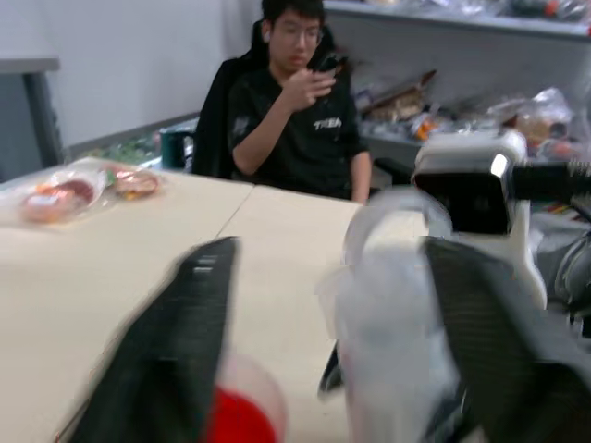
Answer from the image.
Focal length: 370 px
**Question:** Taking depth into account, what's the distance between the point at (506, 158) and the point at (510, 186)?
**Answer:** About 13 mm.

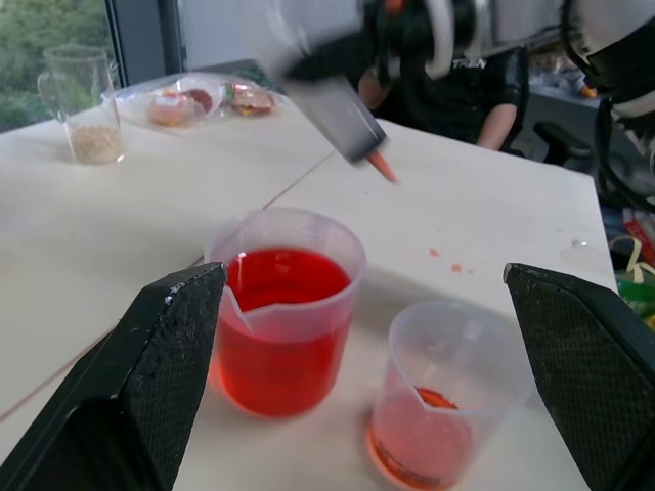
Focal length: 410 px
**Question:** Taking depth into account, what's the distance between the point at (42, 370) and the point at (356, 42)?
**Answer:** About 287 mm.

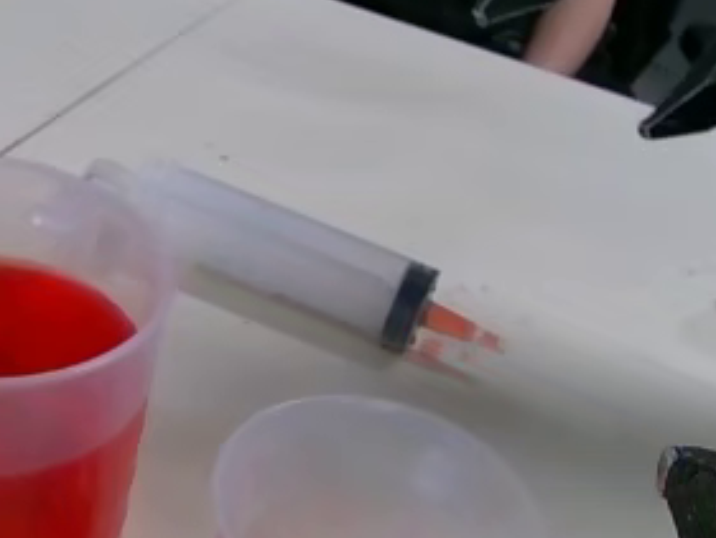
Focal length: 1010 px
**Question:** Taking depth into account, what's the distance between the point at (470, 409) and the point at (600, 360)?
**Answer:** About 85 mm.

